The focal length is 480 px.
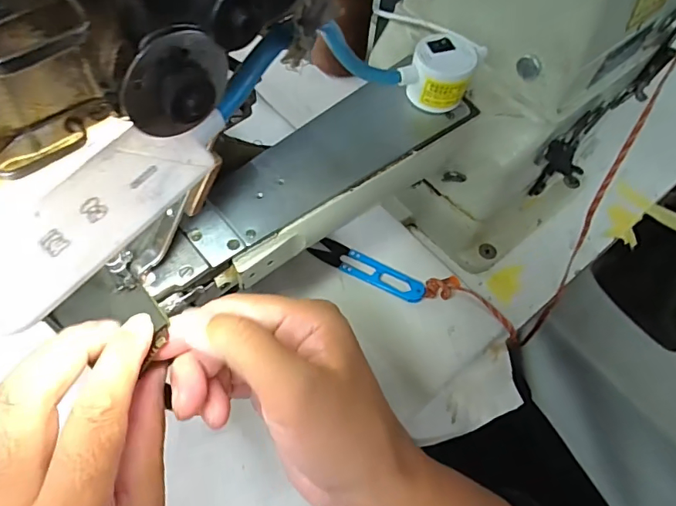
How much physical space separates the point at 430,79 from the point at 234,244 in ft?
0.489

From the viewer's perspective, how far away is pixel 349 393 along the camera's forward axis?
0.688 ft

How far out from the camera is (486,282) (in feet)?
1.403

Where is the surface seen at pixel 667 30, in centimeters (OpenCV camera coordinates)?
(21.7, -14.7, 33.2)

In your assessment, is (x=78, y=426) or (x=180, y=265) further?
(x=180, y=265)

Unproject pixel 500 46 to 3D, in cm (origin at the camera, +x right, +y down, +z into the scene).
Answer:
(9.9, -12.7, 30.2)

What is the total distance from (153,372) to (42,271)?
0.395 ft

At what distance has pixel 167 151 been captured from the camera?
0.446ft

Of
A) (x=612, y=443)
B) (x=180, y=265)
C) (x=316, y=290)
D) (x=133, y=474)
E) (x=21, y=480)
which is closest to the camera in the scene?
(x=21, y=480)

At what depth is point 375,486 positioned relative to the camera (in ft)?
0.693

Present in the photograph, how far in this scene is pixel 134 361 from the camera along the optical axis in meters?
0.199

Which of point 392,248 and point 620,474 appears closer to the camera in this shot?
point 392,248

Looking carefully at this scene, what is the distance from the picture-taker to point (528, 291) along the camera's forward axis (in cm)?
42.5

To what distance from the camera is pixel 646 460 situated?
2.073 ft

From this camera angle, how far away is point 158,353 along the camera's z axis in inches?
8.75

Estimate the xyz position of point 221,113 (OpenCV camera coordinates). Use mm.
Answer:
(-36, -43, 145)

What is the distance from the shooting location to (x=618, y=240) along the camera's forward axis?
46.6 cm

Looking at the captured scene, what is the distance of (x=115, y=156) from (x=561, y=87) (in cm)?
26.4

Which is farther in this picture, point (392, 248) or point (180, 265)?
point (392, 248)

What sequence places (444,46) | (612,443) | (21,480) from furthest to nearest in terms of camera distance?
(612,443) → (444,46) → (21,480)

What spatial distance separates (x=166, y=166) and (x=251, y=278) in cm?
14.0

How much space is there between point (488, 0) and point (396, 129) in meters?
0.093

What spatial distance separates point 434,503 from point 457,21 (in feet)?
0.922
